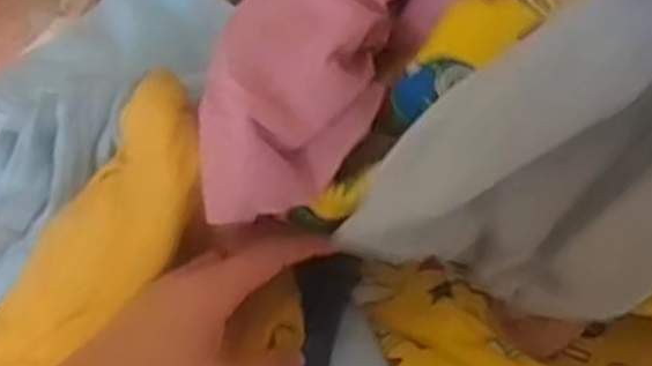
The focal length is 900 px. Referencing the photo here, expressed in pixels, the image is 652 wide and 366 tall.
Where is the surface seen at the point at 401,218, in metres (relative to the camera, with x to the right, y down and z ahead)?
(0.032, 0.015, 0.380)

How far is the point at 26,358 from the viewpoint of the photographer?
0.477 meters

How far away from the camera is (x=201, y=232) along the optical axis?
435mm

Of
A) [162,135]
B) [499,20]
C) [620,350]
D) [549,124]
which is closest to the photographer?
[549,124]

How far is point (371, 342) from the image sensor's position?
1.494ft

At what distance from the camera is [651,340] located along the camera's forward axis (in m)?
0.481

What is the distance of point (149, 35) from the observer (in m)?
0.619

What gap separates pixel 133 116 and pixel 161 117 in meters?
0.021

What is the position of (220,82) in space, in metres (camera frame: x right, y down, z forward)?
(-0.048, -0.046, 0.421)

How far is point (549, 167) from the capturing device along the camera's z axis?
0.359 m

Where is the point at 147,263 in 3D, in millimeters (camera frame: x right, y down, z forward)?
(-87, 40, 444)

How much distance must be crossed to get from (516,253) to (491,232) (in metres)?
0.017

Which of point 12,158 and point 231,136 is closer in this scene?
point 231,136

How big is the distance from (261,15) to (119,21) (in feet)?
0.747

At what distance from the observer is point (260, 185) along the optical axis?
412mm

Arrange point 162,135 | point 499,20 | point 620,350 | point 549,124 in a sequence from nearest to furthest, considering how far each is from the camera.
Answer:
point 549,124
point 499,20
point 162,135
point 620,350

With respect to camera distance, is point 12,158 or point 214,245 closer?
point 214,245

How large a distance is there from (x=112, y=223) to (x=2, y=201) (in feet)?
0.229

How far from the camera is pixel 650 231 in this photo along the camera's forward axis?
13.74 inches

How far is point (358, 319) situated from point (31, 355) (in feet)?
0.560

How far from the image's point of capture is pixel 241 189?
40.9 centimetres

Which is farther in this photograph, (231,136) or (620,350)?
(620,350)

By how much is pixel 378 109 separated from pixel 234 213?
0.271ft
